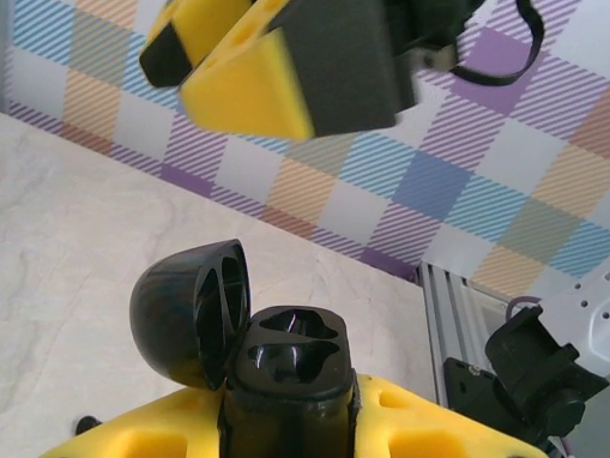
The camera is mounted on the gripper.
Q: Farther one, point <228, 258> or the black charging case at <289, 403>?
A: From the camera's viewpoint, the farther of point <228, 258> and the black charging case at <289, 403> is point <228, 258>.
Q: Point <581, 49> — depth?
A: Along the camera's viewing axis, point <581, 49> is 59.6 cm out.
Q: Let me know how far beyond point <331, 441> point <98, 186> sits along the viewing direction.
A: Compared with point <331, 441>, point <98, 186> is farther from the lens by 53.4 cm.
